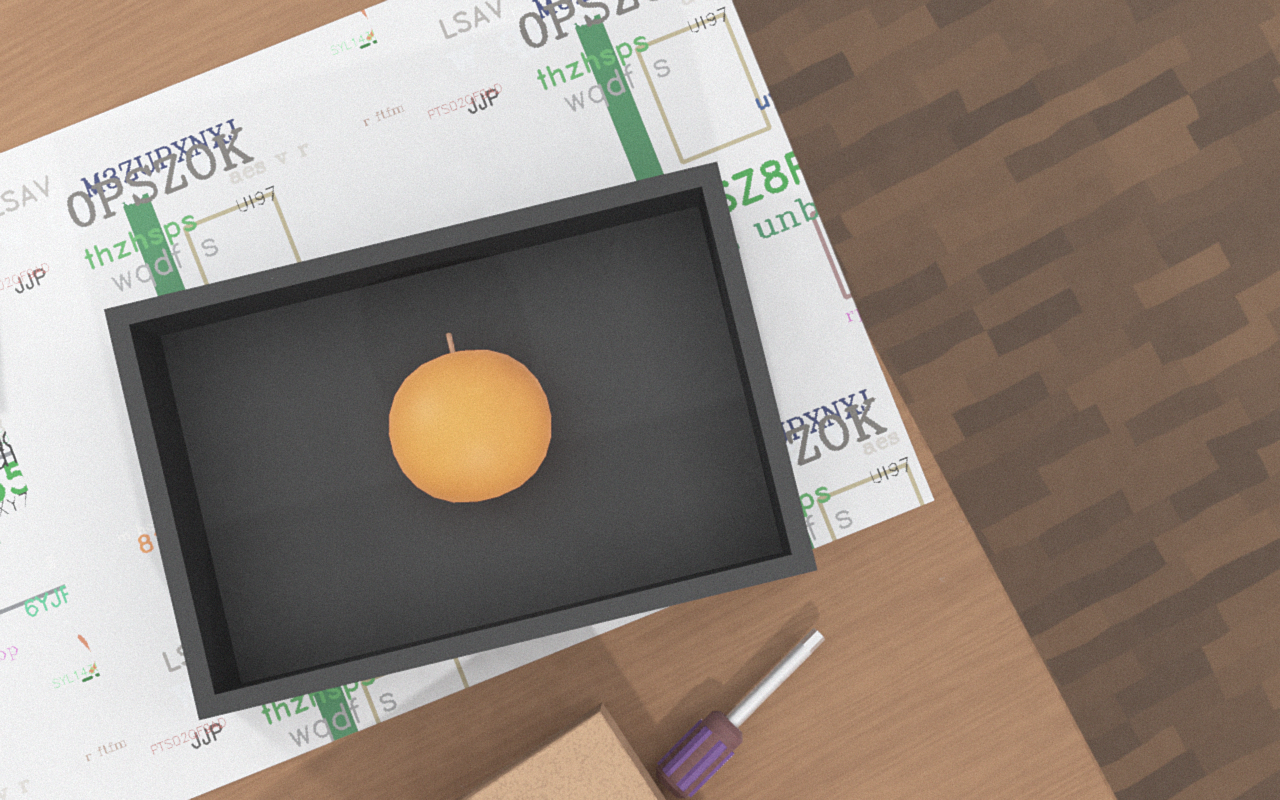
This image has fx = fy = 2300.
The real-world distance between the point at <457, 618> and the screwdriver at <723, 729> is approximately 14.5 cm.
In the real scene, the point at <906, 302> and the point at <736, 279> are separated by 95.6 cm, point to point.
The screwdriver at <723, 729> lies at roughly 113.8 cm from the camera.
